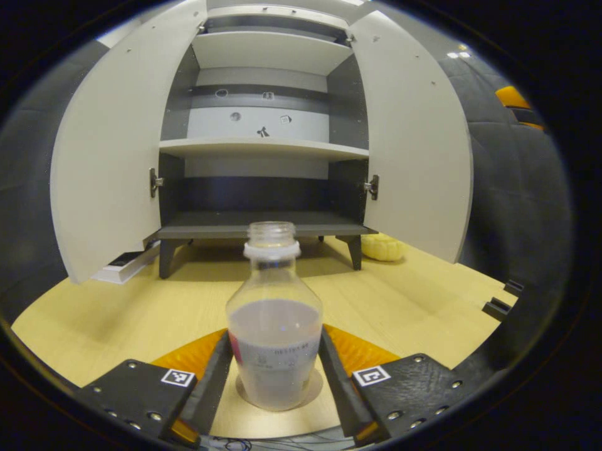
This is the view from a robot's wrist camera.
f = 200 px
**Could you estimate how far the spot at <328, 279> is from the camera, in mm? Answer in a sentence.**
From where the picture was taken, the spot at <328, 279> is about 349 mm away.

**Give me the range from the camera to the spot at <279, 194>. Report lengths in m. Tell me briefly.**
The depth of the spot at <279, 194> is 0.492 m.

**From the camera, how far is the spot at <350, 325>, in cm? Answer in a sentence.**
From the viewpoint of this photo, the spot at <350, 325> is 22.9 cm away.

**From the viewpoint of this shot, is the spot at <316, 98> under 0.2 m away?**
no

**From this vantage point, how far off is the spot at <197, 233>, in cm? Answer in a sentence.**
The spot at <197, 233> lies at roughly 26.9 cm from the camera.

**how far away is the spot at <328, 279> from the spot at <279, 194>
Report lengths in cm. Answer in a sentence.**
The segment joining the spot at <279, 194> and the spot at <328, 279> has a length of 26.6 cm.

